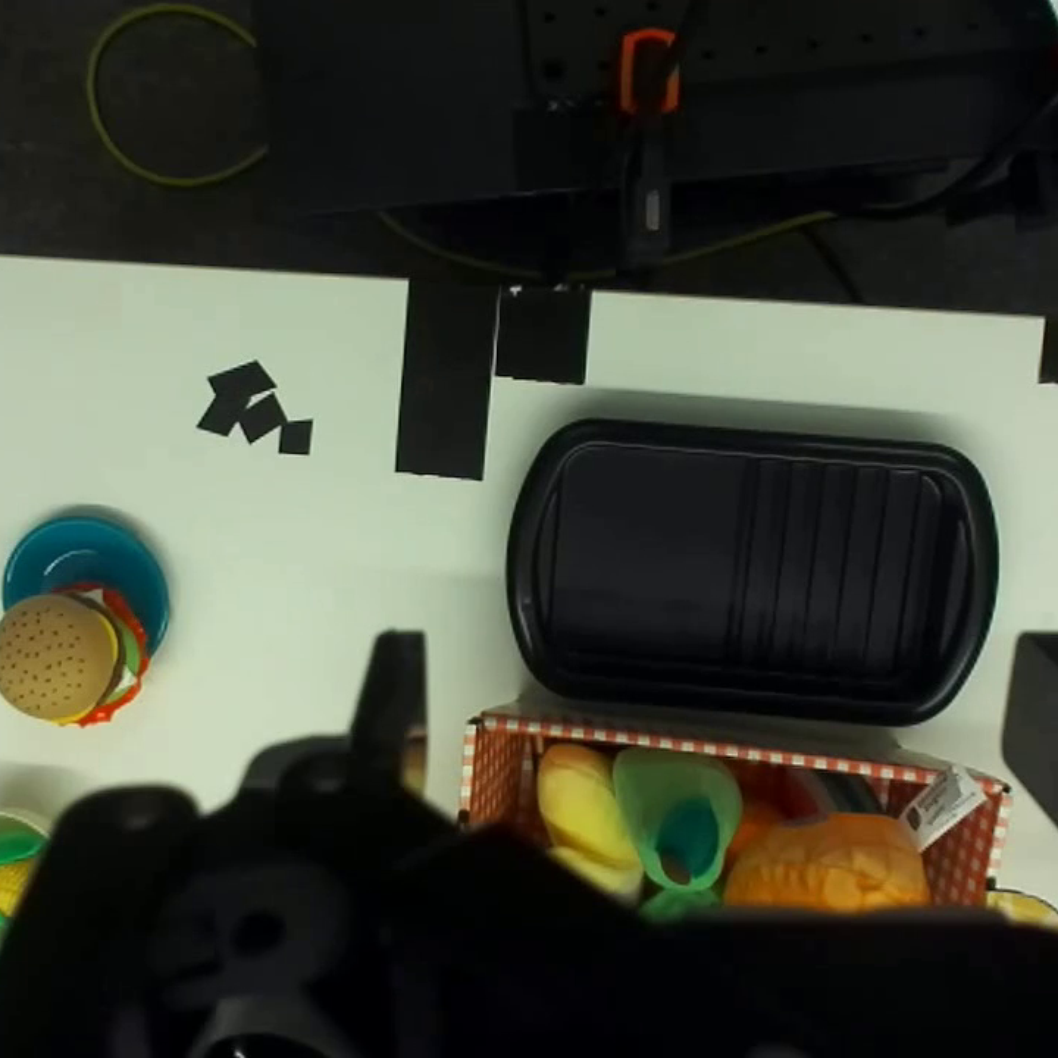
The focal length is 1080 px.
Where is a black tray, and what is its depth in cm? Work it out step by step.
Position in the image: (750, 570)
Opposite edges: (507, 554), (994, 591)
Apparent size = √((994 − 507)² + (591 − 554)²) = 488 px
Actual size ≈ 25.9 cm
Distance = focal length × actual size / apparent size = 1080 × 25.9 / 488 = 57.3 cm
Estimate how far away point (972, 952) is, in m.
0.091
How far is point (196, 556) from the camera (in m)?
0.631
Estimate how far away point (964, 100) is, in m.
0.540
